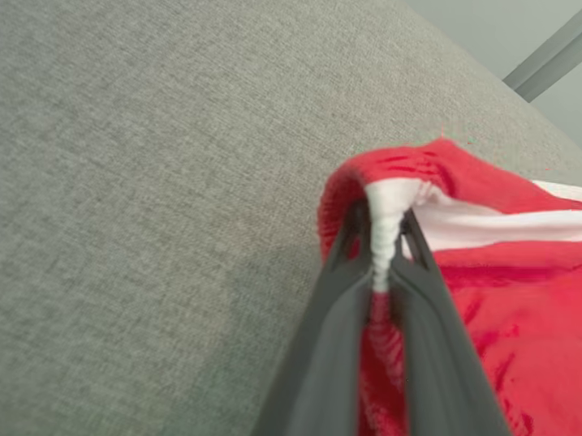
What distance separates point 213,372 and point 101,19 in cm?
12.5

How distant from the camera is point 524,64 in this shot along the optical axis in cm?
57.4

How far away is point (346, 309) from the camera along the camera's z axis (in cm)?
7.1

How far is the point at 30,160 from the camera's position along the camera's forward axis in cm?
11.6

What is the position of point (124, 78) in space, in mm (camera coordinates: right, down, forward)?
(-55, -47, 139)

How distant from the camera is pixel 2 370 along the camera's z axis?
0.097 metres

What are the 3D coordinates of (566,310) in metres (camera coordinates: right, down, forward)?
(0.131, 0.045, 0.171)

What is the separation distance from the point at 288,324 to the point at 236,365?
0.019 m

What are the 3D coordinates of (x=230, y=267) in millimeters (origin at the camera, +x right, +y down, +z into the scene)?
(-17, 15, 125)

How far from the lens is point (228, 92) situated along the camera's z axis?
0.155 metres

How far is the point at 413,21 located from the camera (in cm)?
28.6

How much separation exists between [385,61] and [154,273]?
173 millimetres

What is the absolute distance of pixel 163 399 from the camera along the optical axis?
4.14 inches

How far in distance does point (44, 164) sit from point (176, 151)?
0.035 metres

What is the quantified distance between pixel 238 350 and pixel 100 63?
0.336ft

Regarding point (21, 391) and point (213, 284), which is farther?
point (213, 284)

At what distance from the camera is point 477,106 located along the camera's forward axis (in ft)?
0.829

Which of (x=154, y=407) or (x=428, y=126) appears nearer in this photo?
(x=154, y=407)

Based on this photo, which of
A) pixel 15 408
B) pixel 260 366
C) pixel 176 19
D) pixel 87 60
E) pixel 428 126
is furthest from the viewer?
pixel 428 126

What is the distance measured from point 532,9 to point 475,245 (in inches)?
22.16

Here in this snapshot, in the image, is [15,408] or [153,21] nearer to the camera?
[15,408]

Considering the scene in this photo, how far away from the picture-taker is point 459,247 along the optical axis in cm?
14.3

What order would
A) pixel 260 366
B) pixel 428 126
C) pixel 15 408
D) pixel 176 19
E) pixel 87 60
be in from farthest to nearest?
1. pixel 428 126
2. pixel 176 19
3. pixel 87 60
4. pixel 260 366
5. pixel 15 408
